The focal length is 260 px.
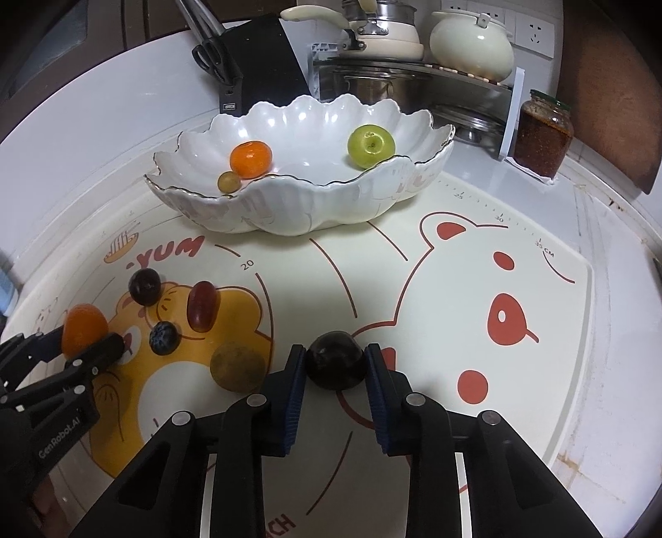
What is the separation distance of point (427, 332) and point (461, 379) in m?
0.034

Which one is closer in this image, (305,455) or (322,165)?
(305,455)

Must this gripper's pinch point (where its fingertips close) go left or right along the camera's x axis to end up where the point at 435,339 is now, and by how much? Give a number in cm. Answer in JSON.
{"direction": "right", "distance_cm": 5.7}

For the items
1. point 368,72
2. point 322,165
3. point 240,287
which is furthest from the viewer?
point 368,72

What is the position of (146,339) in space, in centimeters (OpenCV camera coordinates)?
(-12.9, 3.8, 13.8)

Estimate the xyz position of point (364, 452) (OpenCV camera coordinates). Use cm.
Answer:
(1.4, 7.8, 10.0)

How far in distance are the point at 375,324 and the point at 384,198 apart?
7.5cm

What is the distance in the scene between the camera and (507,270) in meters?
0.167

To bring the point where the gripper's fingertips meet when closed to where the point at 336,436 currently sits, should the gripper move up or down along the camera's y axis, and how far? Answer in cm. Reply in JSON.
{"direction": "down", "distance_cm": 3.5}

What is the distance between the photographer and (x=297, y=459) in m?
0.098

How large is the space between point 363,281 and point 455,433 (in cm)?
11.3

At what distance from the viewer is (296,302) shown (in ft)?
0.510

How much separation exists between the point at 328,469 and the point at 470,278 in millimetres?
150

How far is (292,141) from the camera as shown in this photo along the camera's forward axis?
0.297 metres

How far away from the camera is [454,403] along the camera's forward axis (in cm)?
11.1

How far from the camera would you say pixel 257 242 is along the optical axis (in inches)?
7.59

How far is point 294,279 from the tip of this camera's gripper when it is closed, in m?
0.062

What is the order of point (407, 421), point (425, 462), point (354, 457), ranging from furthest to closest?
point (354, 457), point (407, 421), point (425, 462)

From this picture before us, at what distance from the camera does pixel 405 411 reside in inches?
2.87

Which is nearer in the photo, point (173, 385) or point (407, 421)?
point (407, 421)

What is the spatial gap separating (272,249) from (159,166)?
141 millimetres

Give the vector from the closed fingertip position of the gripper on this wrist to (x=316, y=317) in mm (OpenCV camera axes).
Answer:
(-12, -17, 19)

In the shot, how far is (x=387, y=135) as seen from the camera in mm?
217

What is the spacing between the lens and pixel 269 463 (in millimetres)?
96

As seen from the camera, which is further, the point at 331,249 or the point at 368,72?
the point at 368,72

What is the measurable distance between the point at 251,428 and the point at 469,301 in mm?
146

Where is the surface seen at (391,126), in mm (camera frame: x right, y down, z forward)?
(69, -193, 262)
